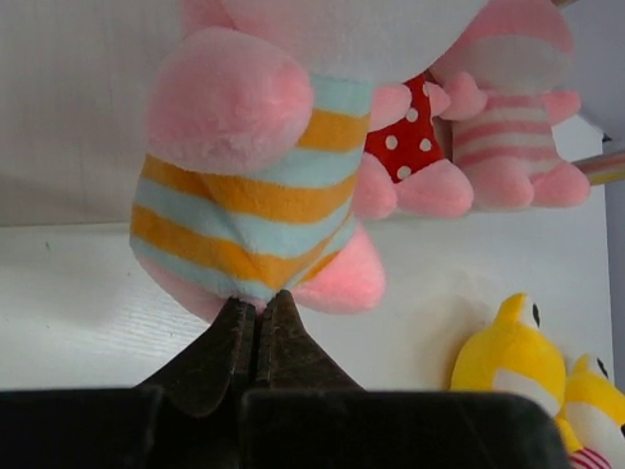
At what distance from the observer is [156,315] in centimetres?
30.6

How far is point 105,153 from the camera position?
11.88 inches

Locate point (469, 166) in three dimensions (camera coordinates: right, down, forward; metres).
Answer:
(0.116, -0.050, 0.377)

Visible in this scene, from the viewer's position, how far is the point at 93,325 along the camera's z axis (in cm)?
28.2

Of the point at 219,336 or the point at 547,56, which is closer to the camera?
the point at 219,336

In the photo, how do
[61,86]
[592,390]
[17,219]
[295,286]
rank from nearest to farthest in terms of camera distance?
[295,286], [17,219], [61,86], [592,390]

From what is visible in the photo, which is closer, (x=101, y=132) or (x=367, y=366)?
(x=101, y=132)

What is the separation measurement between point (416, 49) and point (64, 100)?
241 millimetres

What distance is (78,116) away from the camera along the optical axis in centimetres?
29.4

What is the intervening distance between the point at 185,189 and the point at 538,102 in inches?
13.16

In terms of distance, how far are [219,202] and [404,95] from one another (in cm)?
10.1

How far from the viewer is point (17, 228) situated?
265mm

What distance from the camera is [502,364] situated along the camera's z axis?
41.3 cm

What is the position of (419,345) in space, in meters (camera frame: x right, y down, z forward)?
(0.096, 0.100, 0.453)

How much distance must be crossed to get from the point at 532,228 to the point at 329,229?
0.54 metres

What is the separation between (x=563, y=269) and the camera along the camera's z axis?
646 mm

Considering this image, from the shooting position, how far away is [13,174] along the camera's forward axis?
0.27 m

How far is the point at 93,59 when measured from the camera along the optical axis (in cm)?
30.3

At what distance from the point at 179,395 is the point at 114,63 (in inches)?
11.54

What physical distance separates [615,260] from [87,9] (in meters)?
0.77

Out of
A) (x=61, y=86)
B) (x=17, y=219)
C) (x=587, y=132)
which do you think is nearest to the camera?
(x=17, y=219)

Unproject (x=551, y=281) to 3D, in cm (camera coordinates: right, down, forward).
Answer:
(29.0, 5.8, 62.3)

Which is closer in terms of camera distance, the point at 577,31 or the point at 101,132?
the point at 101,132
